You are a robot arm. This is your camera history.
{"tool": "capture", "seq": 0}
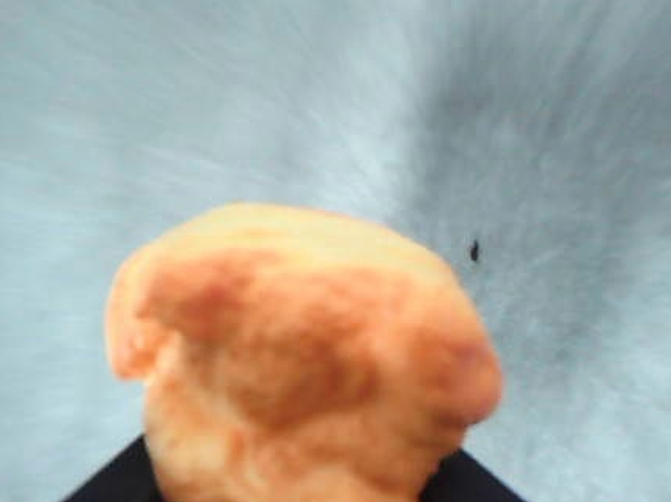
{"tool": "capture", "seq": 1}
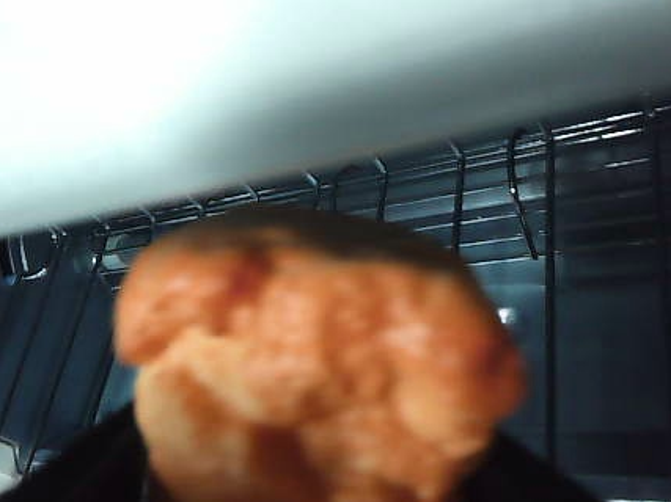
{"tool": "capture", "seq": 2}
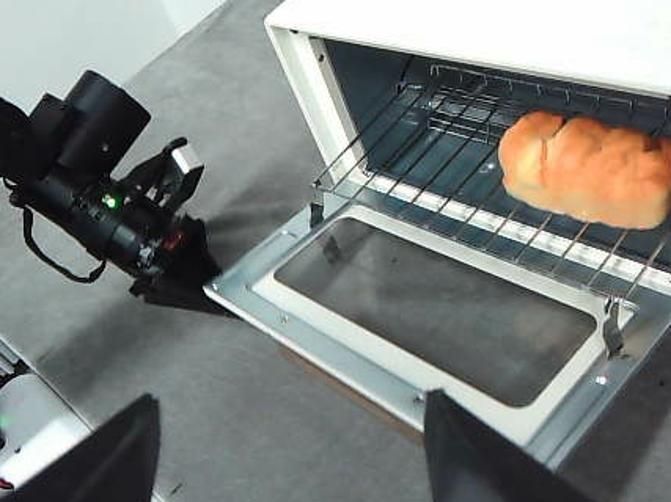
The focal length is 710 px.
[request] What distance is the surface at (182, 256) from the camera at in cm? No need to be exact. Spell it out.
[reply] fifty-six centimetres
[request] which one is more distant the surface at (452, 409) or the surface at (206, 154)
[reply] the surface at (206, 154)
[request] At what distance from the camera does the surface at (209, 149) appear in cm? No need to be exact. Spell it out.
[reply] seventy-eight centimetres
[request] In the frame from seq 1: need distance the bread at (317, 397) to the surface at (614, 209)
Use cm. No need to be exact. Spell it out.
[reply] nineteen centimetres
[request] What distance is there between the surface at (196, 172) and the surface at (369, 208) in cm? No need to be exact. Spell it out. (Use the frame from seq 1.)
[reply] twenty centimetres
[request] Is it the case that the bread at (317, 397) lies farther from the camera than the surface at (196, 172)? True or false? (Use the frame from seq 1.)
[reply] true
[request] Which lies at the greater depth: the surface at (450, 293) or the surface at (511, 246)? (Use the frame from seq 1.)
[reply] the surface at (511, 246)
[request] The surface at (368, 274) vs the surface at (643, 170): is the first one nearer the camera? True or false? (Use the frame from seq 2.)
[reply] false
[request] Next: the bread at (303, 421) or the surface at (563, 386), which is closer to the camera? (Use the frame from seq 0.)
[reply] the bread at (303, 421)
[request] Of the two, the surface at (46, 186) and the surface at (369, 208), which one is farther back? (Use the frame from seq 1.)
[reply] the surface at (369, 208)
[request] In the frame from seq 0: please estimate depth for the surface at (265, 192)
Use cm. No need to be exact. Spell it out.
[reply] twenty centimetres
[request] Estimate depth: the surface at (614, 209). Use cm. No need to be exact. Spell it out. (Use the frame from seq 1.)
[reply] twenty-four centimetres
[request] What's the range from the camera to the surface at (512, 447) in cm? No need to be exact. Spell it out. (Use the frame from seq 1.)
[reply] ten centimetres
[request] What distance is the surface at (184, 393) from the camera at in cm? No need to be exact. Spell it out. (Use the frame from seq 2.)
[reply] fifty-six centimetres
